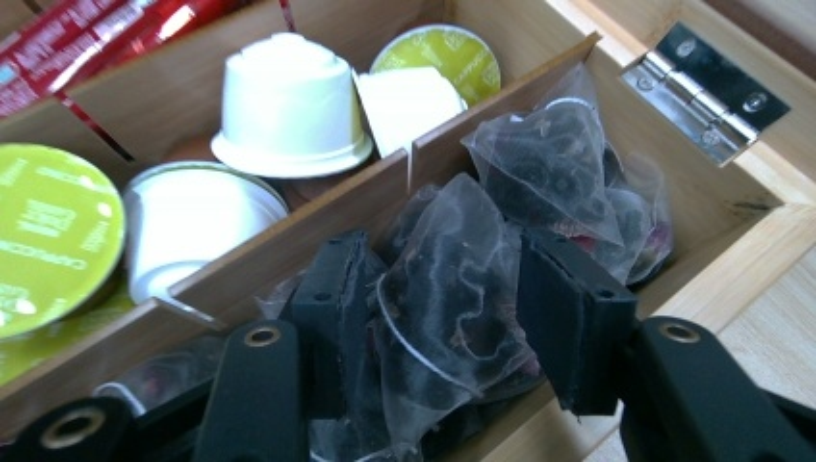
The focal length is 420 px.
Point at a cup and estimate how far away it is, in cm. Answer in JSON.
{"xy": [293, 135], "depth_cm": 12.3}
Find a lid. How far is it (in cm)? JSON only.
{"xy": [60, 201], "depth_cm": 11.0}
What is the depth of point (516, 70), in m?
0.15
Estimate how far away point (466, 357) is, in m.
0.10
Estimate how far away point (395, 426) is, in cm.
8.1
